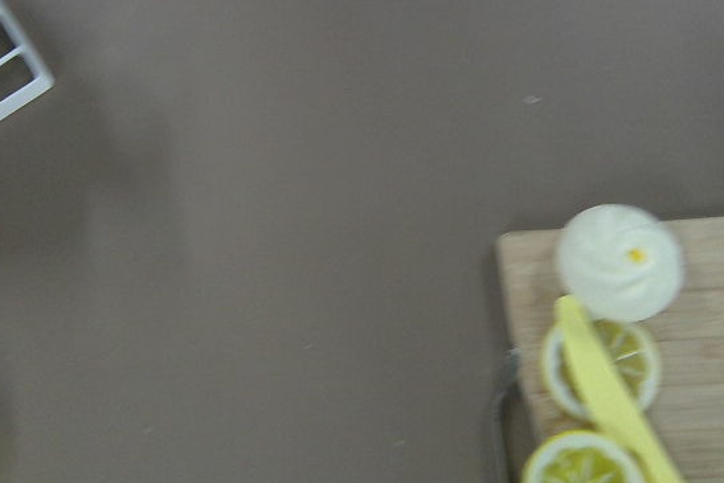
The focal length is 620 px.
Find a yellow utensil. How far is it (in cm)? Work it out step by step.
Pixel: (598, 384)
Edge pixels: (592, 417), (631, 394)
Size in pixels = √((631 − 592)² + (417 − 394)²) = 45 px
Real size ≈ 2.2 cm
Depth = focal length × real size / size in pixels = 620 × 2.2 / 45 = 30.3 cm
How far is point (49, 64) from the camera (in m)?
0.392
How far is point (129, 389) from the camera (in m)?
0.343
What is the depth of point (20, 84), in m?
0.386
